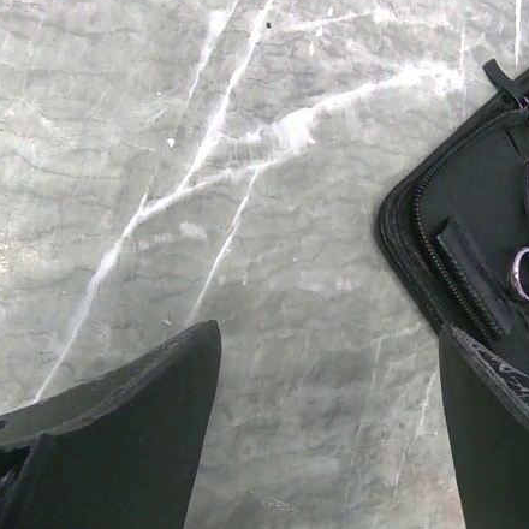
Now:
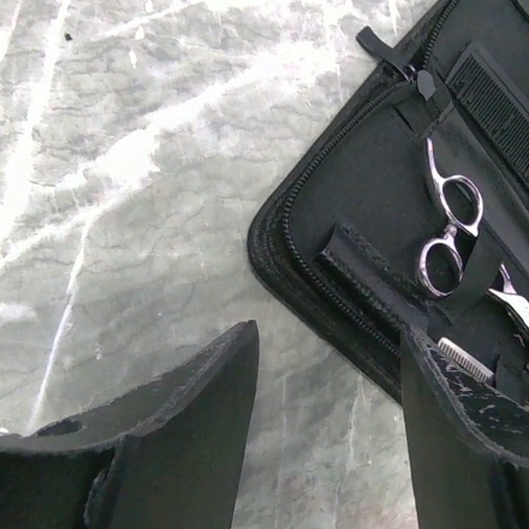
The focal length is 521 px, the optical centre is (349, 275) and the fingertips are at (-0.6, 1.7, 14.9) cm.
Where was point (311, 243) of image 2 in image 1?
[428, 228]
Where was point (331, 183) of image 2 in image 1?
[449, 182]
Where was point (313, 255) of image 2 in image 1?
[426, 239]
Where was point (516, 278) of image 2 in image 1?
out of view
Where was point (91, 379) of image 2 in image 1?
[236, 299]
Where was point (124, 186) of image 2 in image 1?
[287, 150]
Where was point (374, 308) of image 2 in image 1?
[471, 295]
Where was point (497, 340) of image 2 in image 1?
out of view
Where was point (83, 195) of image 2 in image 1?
[257, 150]
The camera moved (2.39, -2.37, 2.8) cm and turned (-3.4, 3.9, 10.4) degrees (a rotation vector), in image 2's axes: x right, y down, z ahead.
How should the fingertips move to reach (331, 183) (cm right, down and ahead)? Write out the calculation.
Same point in image 1: (449, 182)
Lens distortion: small
With the camera's turn undone = (449, 182) rotated by (3.4, -3.9, -10.4) degrees = (393, 137)
Disparity in x = 393 - 331 = 62 px
Pixels from centre = 393 - 349 = 44 px
Depth = (focal length × move right - pixels from centre × move ahead) / disparity = (521 × 2.39 - 44 × 2.8) / 62 = (1245.19 - 123.2) / 62 = 1121.99 / 62 = 18.1 cm
Right of the camera = (x - centre x) × depth / focal length = (331 - 349) × 18.1 / 521 = -0.6 cm
Down from the camera = (y - centre y) × depth / focal length = (183 - 275) × 18.1 / 521 = -3.2 cm
Offset = (right, down, depth) - fingertips = (-0.6, -3.2, 18.1) - (-0.6, 1.7, 14.9) = (0.0, -4.9, 3.2) cm
Would the fingertips close on that exact spot? no
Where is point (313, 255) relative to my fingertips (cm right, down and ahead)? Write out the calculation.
Same point in image 1: (426, 239)
Lens distortion: small
With the camera's turn undone = (426, 239) rotated by (3.4, -3.9, -10.4) degrees = (380, 198)
Disparity in x = 380 - 313 = 67 px
Pixels from centre = 380 - 349 = 31 px
Depth = (focal length × move right - pixels from centre × move ahead) / disparity = (521 × 2.39 - 31 × 2.8) / 67 = (1245.19 - 86.8) / 67 = 1158.39 / 67 = 17.3 cm
Right of the camera = (x - centre x) × depth / focal length = (313 - 349) × 17.3 / 521 = -1.2 cm
Down from the camera = (y - centre y) × depth / focal length = (255 - 275) × 17.3 / 521 = -0.7 cm
Offset = (right, down, depth) - fingertips = (-1.2, -0.7, 17.3) - (-0.6, 1.7, 14.9) = (-0.6, -2.4, 2.4) cm
Would the fingertips close on that exact spot? no
